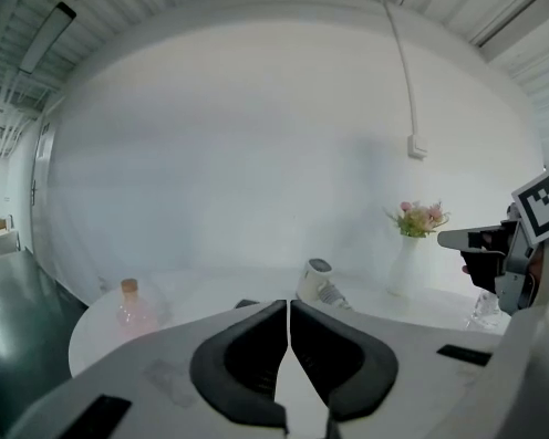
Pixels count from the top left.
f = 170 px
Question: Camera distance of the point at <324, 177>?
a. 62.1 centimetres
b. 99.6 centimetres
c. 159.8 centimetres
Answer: a. 62.1 centimetres

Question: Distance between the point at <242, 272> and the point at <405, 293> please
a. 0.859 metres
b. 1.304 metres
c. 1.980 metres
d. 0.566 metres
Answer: d. 0.566 metres

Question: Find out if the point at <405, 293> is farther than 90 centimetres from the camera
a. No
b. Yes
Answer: a. No

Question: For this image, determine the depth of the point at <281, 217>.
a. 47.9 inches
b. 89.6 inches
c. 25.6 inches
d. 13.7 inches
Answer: c. 25.6 inches

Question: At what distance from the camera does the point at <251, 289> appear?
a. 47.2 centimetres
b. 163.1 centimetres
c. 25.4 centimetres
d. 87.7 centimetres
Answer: a. 47.2 centimetres

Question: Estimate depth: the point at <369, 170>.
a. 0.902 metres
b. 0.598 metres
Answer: b. 0.598 metres

